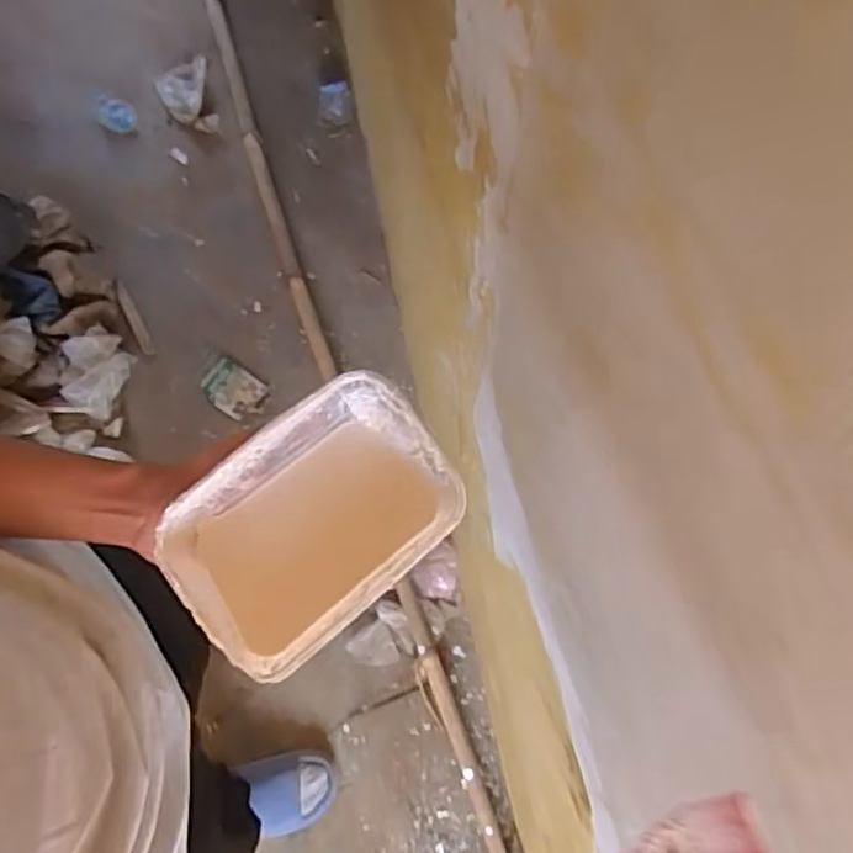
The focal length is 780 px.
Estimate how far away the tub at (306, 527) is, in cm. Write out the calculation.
Endpoints: (193, 618), (425, 426)
Physical size ≈ 18.1 cm
Size in the image = √((425 - 193)² + (618 - 426)²) = 301 px
Depth = focal length · physical size / size in the image = 780 · 18.1 / 301 = 46.9 cm
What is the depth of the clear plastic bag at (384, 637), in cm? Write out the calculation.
Endpoints: (345, 644), (414, 644)
Physical size ≈ 12.8 cm
Size in the image = 414 - 345 = 69 px
Depth = focal length · physical size / size in the image = 780 · 12.8 / 69 = 144.7 cm
